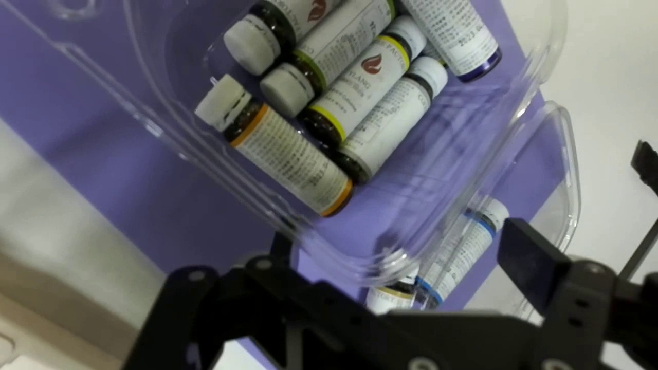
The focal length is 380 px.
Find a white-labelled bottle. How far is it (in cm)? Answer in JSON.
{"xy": [378, 135], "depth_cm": 18.1}
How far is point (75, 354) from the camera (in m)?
0.14
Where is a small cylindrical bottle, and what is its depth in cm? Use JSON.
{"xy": [257, 131], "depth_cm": 15.7}
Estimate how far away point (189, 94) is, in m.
0.17
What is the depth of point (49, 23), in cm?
14.5
